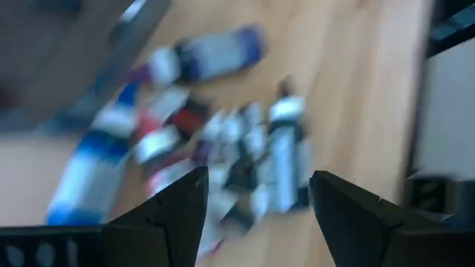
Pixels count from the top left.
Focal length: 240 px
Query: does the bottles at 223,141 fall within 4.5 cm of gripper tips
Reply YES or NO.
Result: NO
